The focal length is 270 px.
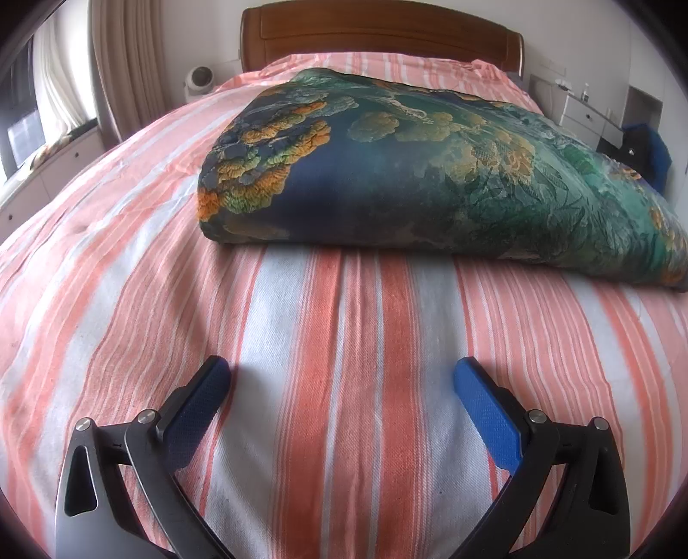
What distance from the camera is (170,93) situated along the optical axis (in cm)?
134.0

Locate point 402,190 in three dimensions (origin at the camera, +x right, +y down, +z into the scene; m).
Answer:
(0.025, -0.040, 0.103)

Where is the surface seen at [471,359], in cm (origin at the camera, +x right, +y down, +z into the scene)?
(5.2, 2.9, 9.4)

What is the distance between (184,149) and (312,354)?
0.960 ft

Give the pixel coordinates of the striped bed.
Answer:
(336, 353)

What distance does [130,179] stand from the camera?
0.203 m

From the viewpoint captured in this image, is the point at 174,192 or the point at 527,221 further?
the point at 174,192

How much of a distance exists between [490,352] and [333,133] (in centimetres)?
12.1

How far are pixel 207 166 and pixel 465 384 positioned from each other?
152 mm

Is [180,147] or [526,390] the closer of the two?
[526,390]

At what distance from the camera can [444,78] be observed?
3.384 ft

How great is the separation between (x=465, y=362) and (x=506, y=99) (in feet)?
5.804

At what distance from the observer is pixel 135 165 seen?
222 mm

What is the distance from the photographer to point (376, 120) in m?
0.104

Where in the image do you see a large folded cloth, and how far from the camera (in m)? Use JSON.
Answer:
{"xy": [430, 172], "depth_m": 0.099}

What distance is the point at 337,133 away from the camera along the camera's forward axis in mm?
102

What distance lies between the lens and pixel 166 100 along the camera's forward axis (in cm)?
134.3

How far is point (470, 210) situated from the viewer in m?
0.104
